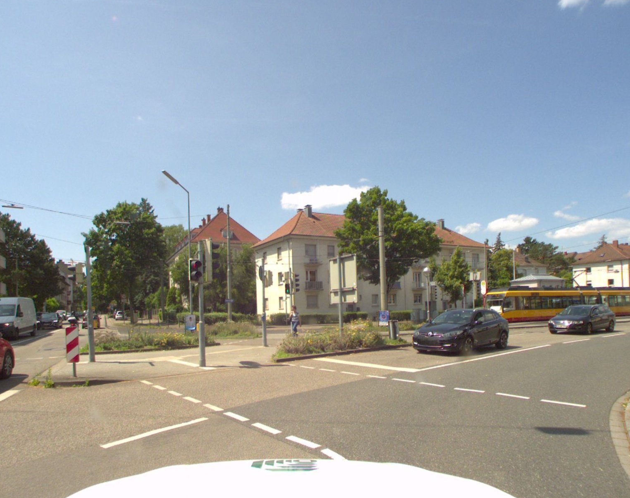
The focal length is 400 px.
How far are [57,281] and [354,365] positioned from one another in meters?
58.6

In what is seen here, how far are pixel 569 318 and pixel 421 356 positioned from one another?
1358cm

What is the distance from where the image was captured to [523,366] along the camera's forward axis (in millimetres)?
10278

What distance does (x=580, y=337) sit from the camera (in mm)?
19273

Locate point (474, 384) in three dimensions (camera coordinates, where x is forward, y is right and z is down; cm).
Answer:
(779, 304, 258)

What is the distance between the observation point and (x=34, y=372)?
9.08 metres

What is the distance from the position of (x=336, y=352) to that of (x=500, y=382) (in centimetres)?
576

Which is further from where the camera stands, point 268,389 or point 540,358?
point 540,358

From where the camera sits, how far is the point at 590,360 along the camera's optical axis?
1144 centimetres

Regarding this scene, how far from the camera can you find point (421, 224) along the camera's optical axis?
35.0m

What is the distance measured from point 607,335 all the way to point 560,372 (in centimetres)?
1391

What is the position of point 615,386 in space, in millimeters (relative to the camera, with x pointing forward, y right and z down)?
(7654, 5471, 2514)

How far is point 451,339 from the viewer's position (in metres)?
12.7

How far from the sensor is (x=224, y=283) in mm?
40508

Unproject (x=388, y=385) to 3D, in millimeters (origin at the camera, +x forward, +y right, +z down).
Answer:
(7646, 1392, 2585)

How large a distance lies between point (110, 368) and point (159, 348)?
452 centimetres

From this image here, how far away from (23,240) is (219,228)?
26.3 meters

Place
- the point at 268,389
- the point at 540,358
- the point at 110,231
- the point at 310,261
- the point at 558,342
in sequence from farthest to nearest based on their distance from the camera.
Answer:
the point at 310,261 → the point at 110,231 → the point at 558,342 → the point at 540,358 → the point at 268,389

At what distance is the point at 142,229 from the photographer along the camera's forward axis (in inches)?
1772

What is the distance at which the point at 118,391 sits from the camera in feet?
22.7

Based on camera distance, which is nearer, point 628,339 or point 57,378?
point 57,378

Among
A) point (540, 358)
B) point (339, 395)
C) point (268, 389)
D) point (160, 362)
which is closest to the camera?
point (339, 395)

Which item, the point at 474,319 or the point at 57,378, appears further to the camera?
the point at 474,319
